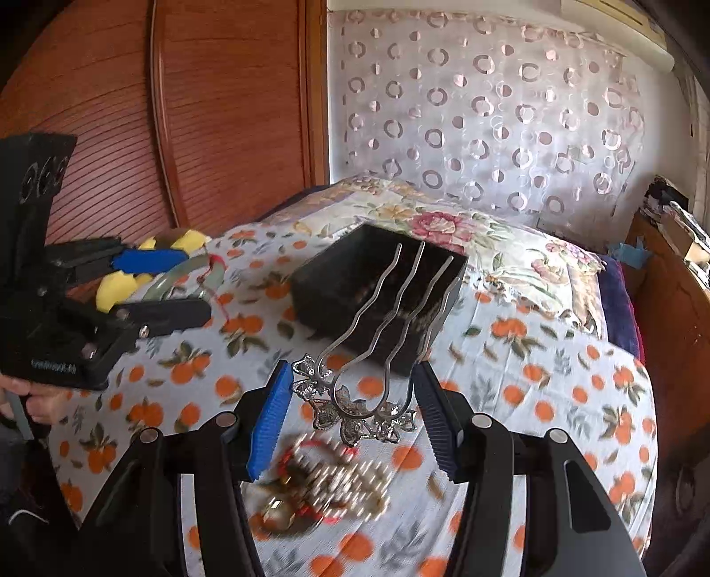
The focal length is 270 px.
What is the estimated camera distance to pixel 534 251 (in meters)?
0.90

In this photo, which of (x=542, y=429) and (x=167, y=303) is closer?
(x=167, y=303)

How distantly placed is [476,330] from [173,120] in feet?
3.13

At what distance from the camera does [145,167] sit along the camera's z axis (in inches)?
23.15

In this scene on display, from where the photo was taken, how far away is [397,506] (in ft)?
0.46

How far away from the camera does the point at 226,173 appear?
33.77 inches

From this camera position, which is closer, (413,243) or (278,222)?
(413,243)

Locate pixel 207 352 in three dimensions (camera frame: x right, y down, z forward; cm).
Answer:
(-14.4, 5.2, 23.8)

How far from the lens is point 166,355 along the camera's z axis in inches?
9.10

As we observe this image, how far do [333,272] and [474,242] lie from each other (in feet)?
2.71

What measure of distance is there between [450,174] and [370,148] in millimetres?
662

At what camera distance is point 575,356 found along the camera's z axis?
0.22 metres

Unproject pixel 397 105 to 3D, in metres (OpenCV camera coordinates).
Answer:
(0.322, -1.413, 1.614)

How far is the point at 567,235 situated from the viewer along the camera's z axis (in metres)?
1.46

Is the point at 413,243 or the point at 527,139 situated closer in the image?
the point at 413,243

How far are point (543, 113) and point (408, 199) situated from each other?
1201mm

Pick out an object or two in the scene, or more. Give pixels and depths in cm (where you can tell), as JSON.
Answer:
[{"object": "black box", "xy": [329, 289]}, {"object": "silver hair comb", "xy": [355, 413], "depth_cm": 11.8}, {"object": "wooden wardrobe", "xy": [178, 111], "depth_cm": 56.9}]

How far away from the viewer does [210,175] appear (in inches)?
31.43
